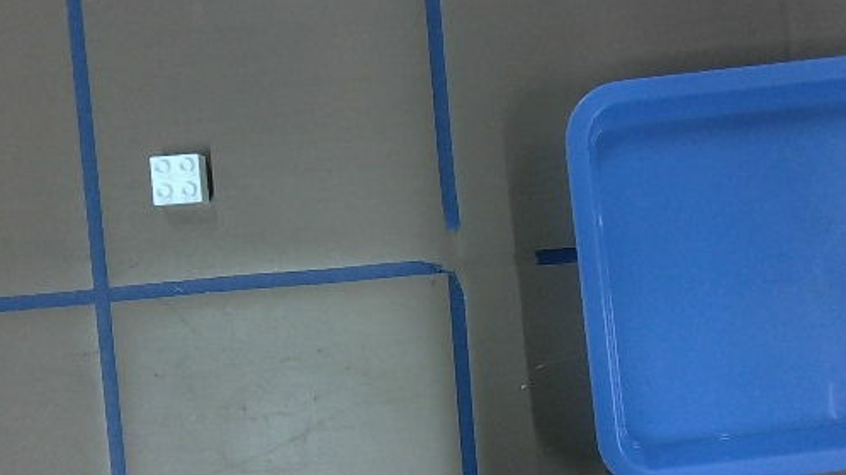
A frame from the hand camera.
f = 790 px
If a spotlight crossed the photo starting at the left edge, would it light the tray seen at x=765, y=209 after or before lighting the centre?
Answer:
after
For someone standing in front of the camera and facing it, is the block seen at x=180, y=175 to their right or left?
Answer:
right
